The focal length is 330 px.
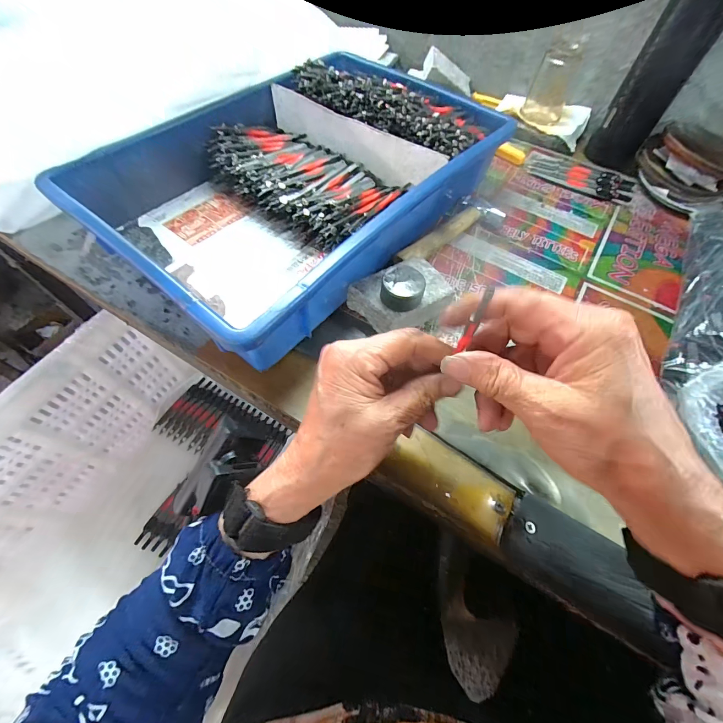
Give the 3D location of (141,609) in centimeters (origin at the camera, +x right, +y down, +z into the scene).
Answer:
(-13.4, 15.1, 20.2)

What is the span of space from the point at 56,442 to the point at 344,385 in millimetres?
524

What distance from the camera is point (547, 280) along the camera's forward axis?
0.363m

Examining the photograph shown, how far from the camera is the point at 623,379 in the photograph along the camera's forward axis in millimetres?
136

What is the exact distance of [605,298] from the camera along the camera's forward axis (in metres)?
0.354

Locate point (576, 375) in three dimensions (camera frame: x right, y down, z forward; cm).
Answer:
(9.4, 0.6, 14.5)

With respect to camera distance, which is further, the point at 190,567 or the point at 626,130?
the point at 626,130

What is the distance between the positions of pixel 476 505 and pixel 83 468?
0.598 metres

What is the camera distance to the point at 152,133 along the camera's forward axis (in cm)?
34.9

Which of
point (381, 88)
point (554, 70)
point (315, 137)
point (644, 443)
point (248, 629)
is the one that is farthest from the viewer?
point (554, 70)

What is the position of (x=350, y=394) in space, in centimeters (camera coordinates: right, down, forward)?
(-0.6, 1.8, 18.0)

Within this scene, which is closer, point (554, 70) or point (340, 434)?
point (340, 434)

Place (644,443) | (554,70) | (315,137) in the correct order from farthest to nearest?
(554,70) > (315,137) > (644,443)

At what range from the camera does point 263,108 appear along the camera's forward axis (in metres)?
0.417

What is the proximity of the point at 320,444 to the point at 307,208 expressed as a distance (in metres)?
0.265

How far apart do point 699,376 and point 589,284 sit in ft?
0.482

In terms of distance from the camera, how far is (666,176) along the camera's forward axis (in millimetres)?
434

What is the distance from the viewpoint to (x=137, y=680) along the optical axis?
0.188 m

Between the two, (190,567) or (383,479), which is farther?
(383,479)

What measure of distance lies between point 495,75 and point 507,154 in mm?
182

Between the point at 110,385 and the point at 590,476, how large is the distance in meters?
0.606

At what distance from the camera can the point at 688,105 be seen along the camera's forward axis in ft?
1.449

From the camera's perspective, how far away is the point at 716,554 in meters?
0.129
